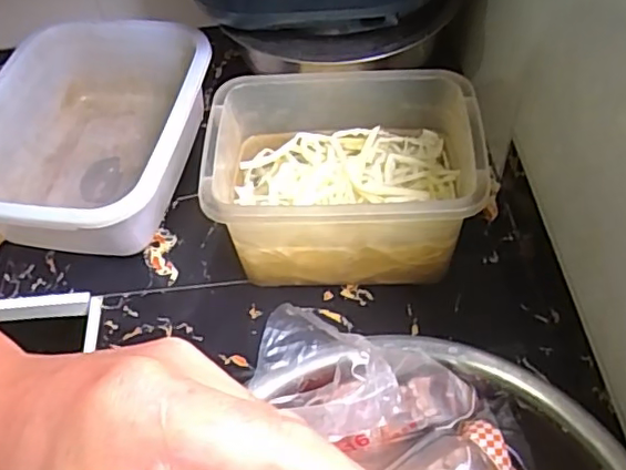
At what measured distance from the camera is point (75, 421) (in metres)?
0.161

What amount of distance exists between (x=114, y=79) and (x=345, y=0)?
371 millimetres

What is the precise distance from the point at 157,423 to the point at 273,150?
537 mm

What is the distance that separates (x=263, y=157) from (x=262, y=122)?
0.038 meters

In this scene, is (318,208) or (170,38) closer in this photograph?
(318,208)

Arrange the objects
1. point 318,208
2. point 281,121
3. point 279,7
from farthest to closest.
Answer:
point 281,121 > point 279,7 > point 318,208

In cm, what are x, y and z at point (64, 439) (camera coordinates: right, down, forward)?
(-6.3, 5.2, 16.1)

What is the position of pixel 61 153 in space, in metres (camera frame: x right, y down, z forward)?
(-0.320, -0.104, 0.807)

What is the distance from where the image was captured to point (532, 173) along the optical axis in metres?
0.605

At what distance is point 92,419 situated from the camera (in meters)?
0.160

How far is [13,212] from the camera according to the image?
2.038 ft

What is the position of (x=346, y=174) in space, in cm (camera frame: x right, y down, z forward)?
(3.4, -6.1, 64.6)

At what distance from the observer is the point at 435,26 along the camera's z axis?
620 millimetres

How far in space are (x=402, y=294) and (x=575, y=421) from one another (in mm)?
242

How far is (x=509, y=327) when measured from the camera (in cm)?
62.4

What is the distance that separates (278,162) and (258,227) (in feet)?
0.410

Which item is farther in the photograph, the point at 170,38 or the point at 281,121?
the point at 170,38

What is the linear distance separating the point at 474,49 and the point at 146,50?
39.2 centimetres

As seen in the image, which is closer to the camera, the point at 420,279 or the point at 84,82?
the point at 420,279

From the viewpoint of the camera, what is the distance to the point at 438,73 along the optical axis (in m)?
0.602

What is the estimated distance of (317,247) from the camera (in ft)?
1.968

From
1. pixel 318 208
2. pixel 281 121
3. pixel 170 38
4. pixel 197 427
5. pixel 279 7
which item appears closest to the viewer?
pixel 197 427

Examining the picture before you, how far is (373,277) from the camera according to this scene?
0.647 m
